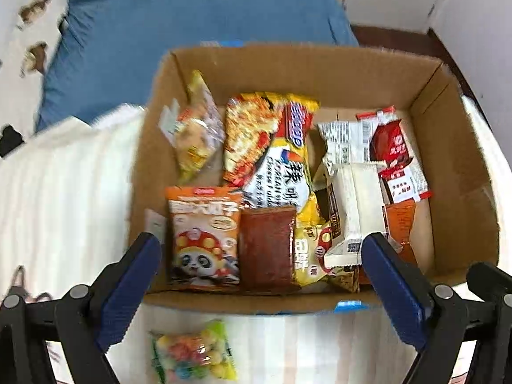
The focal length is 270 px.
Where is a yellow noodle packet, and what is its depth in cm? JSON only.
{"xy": [270, 140], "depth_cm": 29.8}
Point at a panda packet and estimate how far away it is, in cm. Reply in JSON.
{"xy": [203, 238], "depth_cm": 26.1}
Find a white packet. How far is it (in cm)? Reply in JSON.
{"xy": [354, 211], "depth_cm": 23.7}
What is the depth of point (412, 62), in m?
0.267
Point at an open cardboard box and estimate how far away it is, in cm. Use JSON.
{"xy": [456, 167], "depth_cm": 24.3}
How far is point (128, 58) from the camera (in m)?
0.823
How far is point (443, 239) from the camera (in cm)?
25.3
